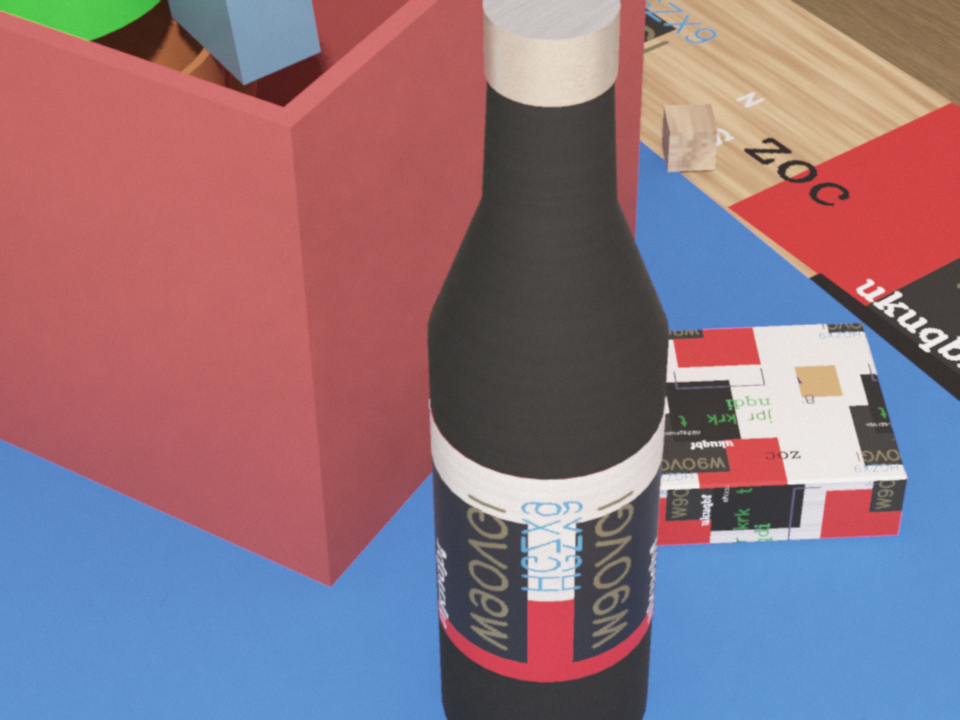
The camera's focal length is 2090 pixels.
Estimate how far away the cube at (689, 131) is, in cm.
80.4
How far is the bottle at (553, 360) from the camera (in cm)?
50.7
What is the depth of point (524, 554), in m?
0.527
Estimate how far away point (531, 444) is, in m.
0.502
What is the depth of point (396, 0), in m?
0.752
